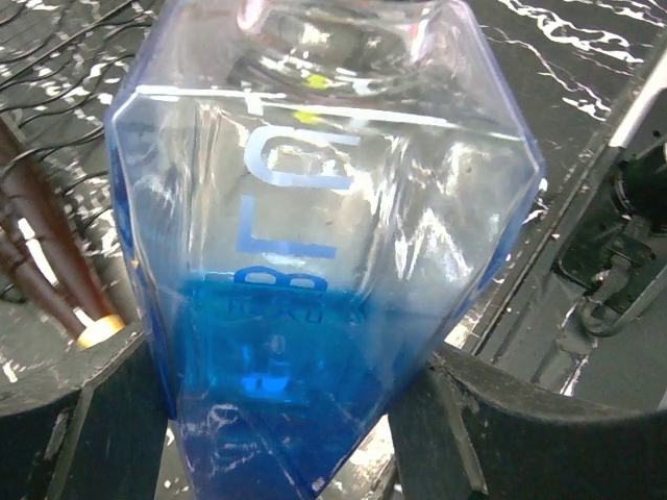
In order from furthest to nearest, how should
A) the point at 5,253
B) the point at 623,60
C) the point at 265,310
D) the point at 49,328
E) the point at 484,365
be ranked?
1. the point at 623,60
2. the point at 49,328
3. the point at 5,253
4. the point at 484,365
5. the point at 265,310

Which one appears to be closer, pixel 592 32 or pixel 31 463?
pixel 31 463

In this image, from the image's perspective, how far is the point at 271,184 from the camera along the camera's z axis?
0.219 feet

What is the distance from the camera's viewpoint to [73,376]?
0.077 m

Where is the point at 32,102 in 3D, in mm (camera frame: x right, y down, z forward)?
(-273, -135, 381)

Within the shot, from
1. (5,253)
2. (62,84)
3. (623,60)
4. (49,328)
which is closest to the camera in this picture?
(5,253)

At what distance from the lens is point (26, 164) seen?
1.005 feet

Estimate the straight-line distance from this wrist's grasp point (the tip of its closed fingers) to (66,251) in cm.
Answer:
22.5

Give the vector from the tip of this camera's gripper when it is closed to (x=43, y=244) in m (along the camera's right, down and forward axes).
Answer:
(-0.181, -0.023, 0.141)

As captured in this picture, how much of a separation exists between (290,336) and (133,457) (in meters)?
0.045

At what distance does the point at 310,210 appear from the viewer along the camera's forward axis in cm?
6.8

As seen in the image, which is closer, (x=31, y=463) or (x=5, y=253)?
(x=31, y=463)

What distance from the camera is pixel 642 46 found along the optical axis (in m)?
0.431

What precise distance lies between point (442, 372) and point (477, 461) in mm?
22

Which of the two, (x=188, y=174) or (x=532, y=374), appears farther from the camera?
(x=532, y=374)

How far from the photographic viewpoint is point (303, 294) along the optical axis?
0.241ft

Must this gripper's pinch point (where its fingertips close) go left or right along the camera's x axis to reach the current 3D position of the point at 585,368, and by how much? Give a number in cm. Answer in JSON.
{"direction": "right", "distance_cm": 19.9}

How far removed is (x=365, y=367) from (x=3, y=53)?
49.2 centimetres

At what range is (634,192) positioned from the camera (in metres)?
0.359

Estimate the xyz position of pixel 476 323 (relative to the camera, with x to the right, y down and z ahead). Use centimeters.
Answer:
(10.6, 5.5, 34.8)

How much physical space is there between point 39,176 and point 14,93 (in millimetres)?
137

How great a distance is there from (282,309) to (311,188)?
2.1cm

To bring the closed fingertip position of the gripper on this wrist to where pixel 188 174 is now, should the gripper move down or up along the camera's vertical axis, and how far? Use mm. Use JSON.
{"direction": "up", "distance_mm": 30}

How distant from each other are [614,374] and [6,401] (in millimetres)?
381

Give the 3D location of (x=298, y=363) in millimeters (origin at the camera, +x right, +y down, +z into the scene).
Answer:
(-7, 21, 82)

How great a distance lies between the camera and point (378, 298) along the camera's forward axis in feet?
0.246

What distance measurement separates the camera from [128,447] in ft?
0.282
